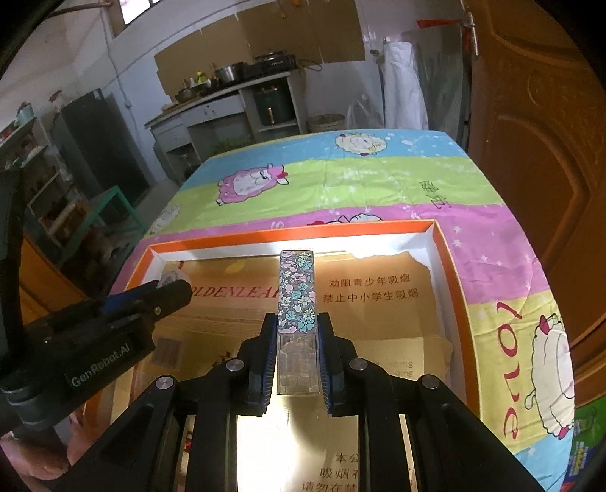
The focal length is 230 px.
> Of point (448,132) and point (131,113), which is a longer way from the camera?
Point (131,113).
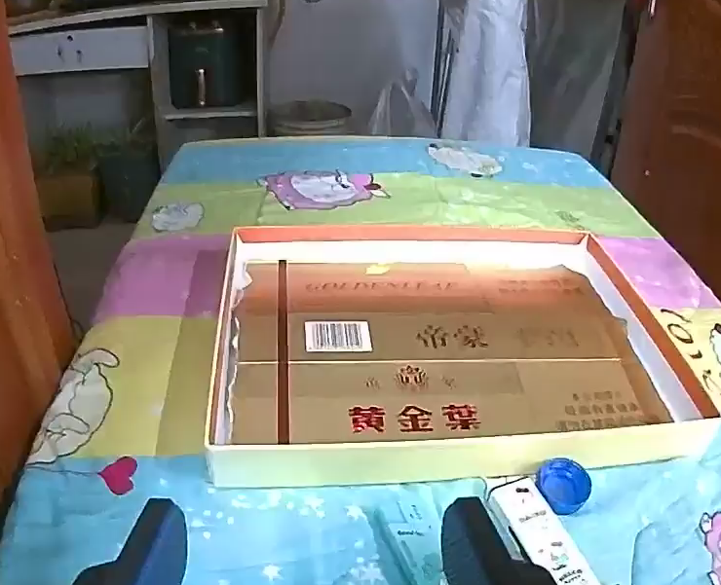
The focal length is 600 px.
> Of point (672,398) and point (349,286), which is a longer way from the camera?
Point (349,286).
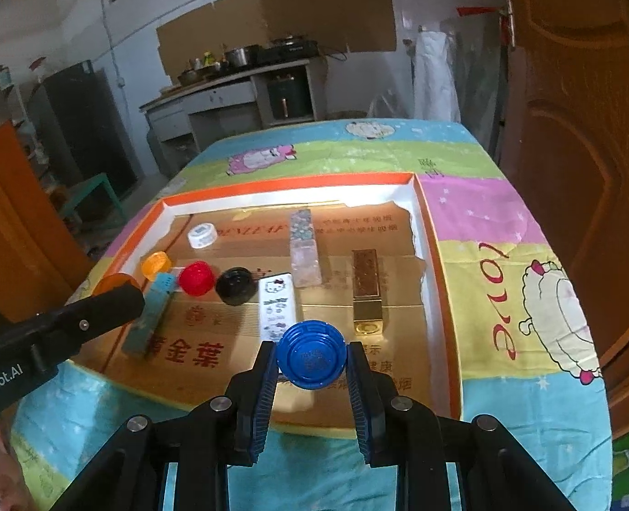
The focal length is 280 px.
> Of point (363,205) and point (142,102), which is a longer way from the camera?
Point (142,102).
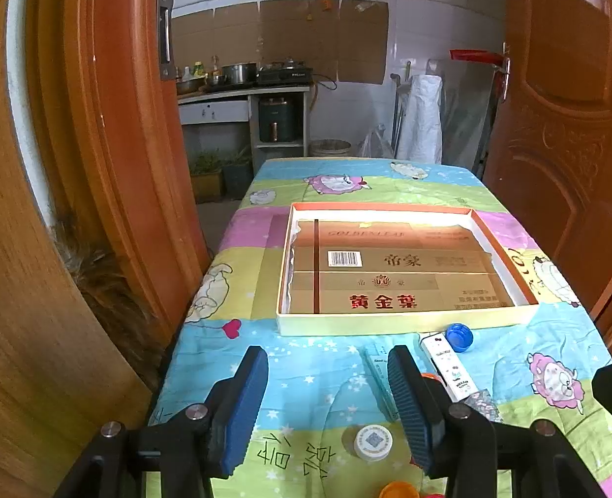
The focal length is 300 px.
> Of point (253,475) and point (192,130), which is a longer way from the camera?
Point (192,130).
